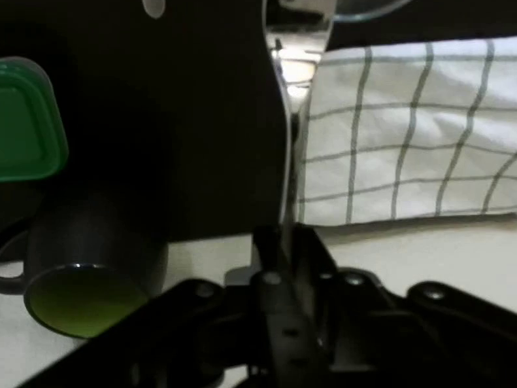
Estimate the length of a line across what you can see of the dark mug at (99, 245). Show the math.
Real span ≈ 11.2 cm
Endpoints: (26, 307), (150, 203)
Span in the image = √((150 − 26)² + (307 − 203)²) = 162 px
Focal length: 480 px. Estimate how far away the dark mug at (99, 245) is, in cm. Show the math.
Distance from the camera = focal length × real span ÷ span in the image = 480 × 11.2 ÷ 162 = 33.2 cm
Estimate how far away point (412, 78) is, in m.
0.32
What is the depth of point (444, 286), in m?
0.12
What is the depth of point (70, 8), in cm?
29.4
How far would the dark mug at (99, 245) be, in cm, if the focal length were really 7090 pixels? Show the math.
Distance from the camera = focal length × real span ÷ span in the image = 7090 × 11.2 ÷ 162 = 490.2 cm
